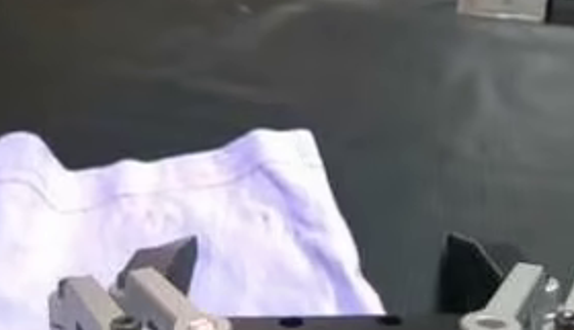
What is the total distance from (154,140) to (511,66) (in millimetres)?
169

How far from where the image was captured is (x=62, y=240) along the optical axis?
0.842ft

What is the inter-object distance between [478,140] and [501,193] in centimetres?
3.2

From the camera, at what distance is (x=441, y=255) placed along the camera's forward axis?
0.229 m

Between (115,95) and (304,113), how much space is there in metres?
0.086

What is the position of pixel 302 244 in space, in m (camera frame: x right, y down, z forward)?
(0.006, 0.028, 0.251)

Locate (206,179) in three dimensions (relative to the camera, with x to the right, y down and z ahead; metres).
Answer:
(-0.032, 0.005, 0.269)

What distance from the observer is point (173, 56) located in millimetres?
328

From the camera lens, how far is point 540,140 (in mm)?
273

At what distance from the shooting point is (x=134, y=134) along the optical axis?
28.2cm

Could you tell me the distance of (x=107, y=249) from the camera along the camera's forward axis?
254 mm

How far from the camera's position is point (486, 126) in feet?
0.921

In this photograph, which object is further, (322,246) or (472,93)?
(472,93)

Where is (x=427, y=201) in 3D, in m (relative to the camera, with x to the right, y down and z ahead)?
(0.051, 0.013, 0.247)

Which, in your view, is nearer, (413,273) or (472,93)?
(413,273)

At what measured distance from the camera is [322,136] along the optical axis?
0.913 feet

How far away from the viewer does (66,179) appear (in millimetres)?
263

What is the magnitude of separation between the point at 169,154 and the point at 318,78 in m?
0.081

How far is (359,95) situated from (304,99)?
0.082 ft

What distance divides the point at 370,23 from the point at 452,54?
0.049 metres
